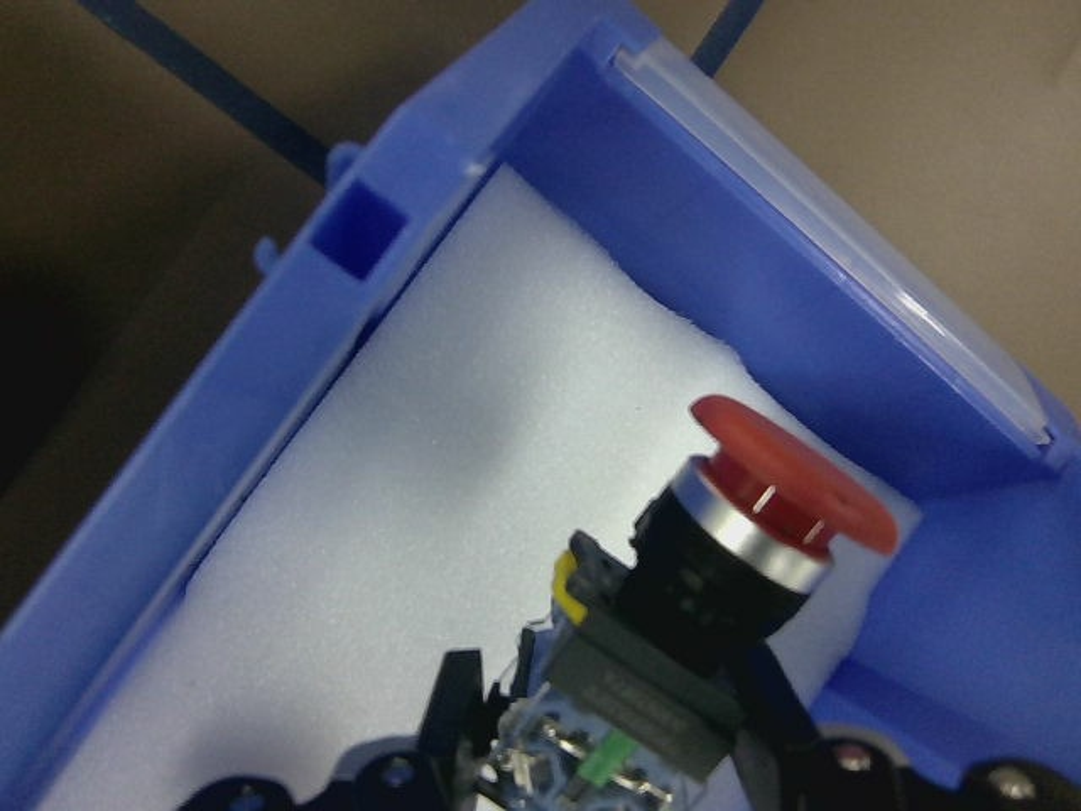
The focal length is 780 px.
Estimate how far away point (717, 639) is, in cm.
13.4
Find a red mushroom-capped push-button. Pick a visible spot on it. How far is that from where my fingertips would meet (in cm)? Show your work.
Where the fingertips would meet: pixel (602, 690), depth: about 16.0 cm
Red mushroom-capped push-button: pixel (782, 482), depth: about 13.4 cm
Ahead = object depth - fingertip depth = 13.4 - 16.0 = -2.6 cm
Right of the fingertips: about 2.9 cm
Down from the fingertips: about -4.5 cm
Total distance = sqrt(ahead^2 + right^2 + down^2) = sqrt((-2.6)^2 + 2.9^2 + (-4.5)^2) = 6.0 cm
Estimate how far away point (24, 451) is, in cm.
20.7
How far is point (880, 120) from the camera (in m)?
0.28
